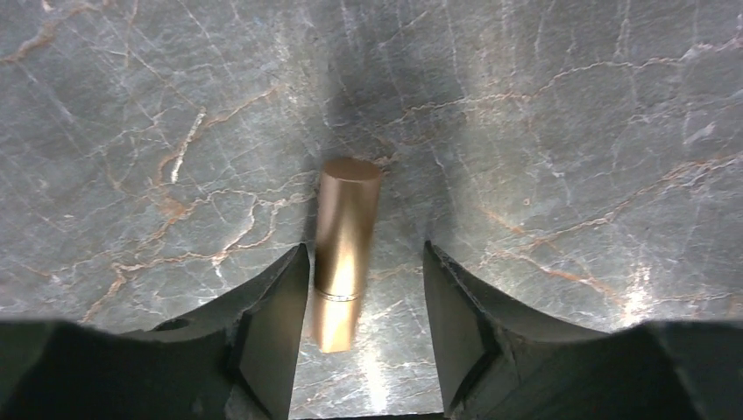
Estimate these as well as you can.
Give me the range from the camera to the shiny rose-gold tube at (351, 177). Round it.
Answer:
Approximately 12 cm.
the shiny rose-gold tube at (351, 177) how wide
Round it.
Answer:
Looks like 2 cm.
